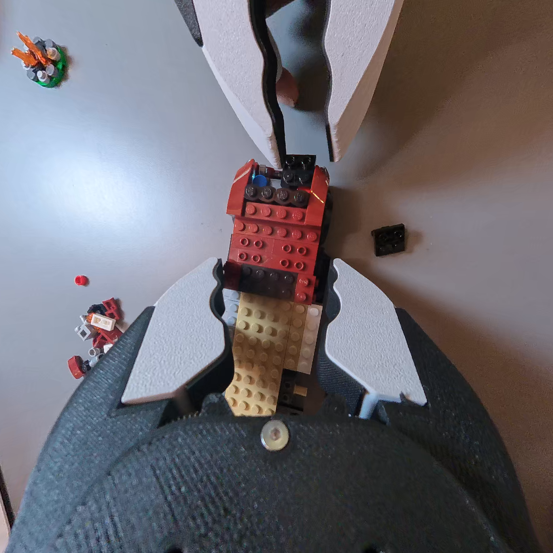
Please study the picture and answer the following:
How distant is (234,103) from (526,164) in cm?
15.5

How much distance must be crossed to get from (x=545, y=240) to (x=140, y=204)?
0.823 feet

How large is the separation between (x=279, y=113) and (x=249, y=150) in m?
0.05

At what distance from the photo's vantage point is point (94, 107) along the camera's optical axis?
0.17 meters

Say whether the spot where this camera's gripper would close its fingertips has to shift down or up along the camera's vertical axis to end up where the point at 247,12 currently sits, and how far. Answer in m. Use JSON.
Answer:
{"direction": "up", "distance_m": 0.085}

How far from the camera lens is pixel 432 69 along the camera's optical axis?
5.16 inches

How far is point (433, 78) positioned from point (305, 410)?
213 millimetres

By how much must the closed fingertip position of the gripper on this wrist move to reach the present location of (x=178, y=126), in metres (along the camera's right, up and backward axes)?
(-0.068, 0.096, -0.018)

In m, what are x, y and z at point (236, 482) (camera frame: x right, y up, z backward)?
(-0.007, -0.038, -0.043)

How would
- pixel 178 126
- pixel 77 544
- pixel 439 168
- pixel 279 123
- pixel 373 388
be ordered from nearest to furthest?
pixel 77 544 → pixel 373 388 → pixel 279 123 → pixel 439 168 → pixel 178 126

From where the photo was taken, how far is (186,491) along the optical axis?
0.138 feet

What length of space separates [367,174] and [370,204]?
18 mm

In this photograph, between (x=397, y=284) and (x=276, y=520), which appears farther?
(x=397, y=284)

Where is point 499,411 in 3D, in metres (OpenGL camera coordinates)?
(0.126, -0.076, -0.131)

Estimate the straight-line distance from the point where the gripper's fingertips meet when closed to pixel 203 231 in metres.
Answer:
0.06

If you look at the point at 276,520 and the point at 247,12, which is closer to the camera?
the point at 276,520

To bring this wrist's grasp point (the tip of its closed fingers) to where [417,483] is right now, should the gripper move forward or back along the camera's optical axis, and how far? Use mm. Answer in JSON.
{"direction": "back", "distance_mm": 101}

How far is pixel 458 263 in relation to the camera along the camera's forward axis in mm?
133

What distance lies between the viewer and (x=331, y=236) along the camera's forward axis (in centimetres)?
14.6

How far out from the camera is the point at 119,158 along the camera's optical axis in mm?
172

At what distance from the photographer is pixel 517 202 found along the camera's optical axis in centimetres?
12.6

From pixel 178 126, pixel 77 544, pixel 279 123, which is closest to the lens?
pixel 77 544

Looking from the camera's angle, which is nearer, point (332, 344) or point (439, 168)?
point (332, 344)

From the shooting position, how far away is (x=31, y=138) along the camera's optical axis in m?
0.19

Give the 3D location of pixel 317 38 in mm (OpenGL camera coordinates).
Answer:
(25, 146, -142)

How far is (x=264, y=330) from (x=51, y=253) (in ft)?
0.62

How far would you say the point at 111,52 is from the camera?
0.17m
